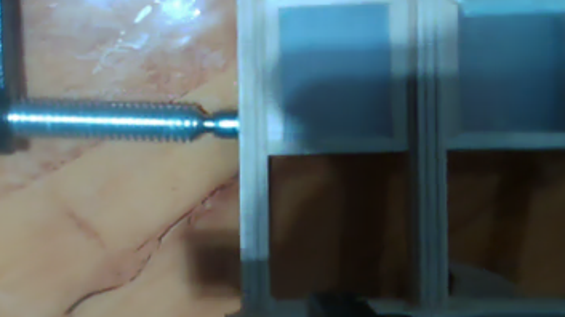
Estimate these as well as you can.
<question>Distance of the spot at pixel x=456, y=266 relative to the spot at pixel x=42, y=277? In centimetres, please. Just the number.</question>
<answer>17.0</answer>
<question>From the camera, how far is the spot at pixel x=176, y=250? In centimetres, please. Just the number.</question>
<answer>29.5</answer>
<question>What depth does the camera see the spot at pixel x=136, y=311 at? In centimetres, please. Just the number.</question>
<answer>29.8</answer>
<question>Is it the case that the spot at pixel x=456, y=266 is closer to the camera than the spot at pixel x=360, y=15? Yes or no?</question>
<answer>No</answer>
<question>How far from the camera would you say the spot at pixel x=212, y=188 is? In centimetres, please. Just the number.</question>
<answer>29.2</answer>
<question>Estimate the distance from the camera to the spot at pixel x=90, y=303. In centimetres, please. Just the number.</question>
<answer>29.5</answer>
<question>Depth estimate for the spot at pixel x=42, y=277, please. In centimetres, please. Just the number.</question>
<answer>29.1</answer>
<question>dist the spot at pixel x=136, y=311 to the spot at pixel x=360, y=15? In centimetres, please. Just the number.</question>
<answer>14.9</answer>
